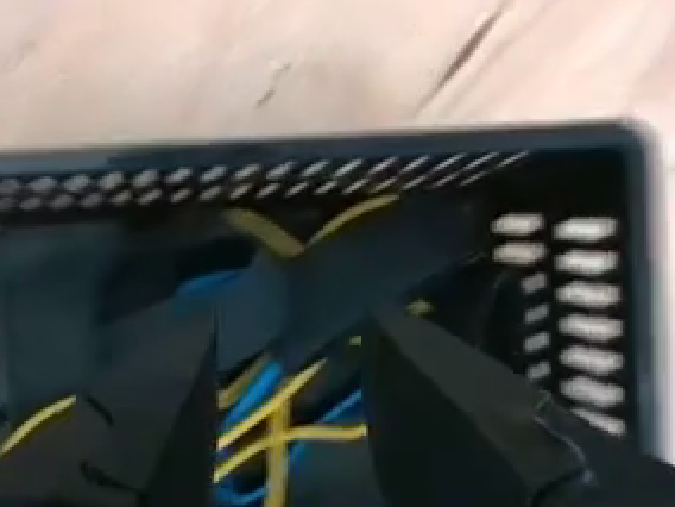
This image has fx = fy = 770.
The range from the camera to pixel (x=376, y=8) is 19.8 cm.
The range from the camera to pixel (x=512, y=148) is 15.2 cm.
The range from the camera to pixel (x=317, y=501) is 20.1 cm.
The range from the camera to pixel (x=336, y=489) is 20.2 cm.
